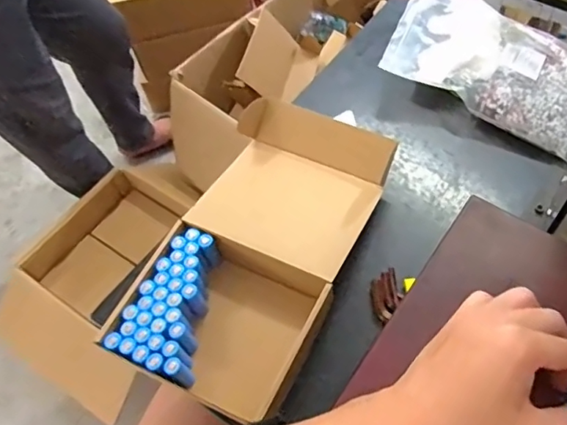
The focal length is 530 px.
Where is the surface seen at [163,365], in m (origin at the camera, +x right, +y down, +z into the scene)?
(-0.098, 0.128, 0.462)

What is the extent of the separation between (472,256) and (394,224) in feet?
0.596

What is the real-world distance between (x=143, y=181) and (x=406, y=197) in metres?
0.815

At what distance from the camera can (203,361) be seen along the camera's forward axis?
51.6 cm

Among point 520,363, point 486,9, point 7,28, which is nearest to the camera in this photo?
point 520,363

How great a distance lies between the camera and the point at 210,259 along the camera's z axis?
52.3cm

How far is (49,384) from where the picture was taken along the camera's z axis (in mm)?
1291

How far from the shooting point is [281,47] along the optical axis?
115.2 centimetres

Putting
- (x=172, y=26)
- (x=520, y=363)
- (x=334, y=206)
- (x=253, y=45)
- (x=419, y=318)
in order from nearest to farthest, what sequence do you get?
(x=520, y=363) → (x=419, y=318) → (x=334, y=206) → (x=253, y=45) → (x=172, y=26)

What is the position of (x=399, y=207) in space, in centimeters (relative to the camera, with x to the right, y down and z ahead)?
(13.0, -0.5, 57.5)

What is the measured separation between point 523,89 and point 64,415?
4.037 feet

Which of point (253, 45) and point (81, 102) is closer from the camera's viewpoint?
point (253, 45)

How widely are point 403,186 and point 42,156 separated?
811 millimetres

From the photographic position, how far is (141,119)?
4.615ft

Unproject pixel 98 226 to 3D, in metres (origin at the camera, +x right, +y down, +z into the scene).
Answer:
(-0.404, 0.029, 1.232)

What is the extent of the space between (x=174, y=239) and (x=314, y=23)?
871 millimetres

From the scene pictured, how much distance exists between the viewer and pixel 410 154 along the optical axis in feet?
1.978

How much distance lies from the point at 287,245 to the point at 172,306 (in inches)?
4.58

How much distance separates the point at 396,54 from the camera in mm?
624

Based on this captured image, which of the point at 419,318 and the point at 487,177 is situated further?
the point at 487,177

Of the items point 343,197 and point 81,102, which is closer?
point 343,197

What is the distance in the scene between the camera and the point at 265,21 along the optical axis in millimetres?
1086

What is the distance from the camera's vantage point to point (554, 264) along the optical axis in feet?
1.250
